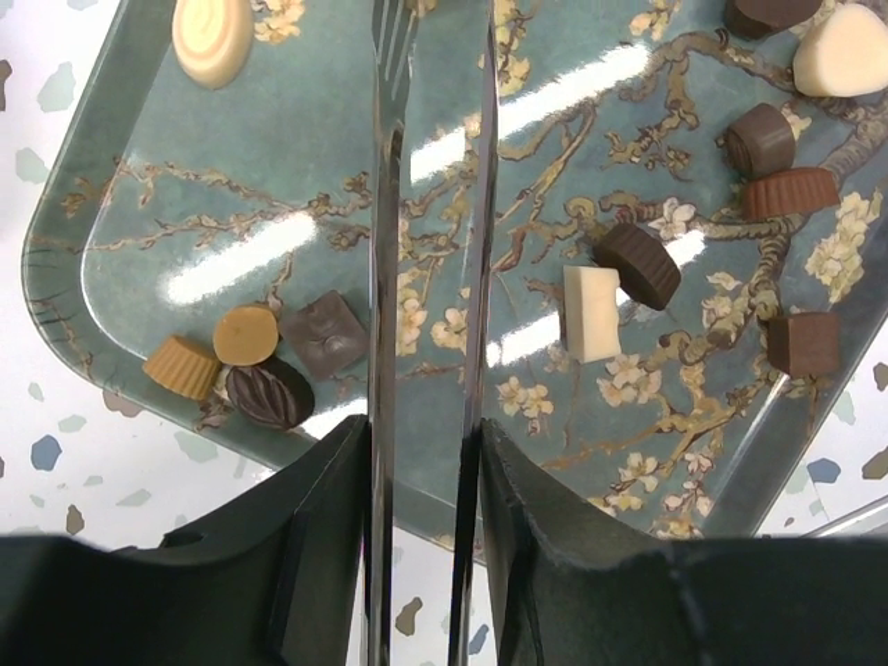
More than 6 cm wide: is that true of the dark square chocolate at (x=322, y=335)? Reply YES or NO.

NO

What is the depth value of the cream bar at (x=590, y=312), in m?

0.200 m

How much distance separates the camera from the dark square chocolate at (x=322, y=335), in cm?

20.1 cm

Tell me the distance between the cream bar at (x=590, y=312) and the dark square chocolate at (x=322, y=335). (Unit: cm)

10.0 cm

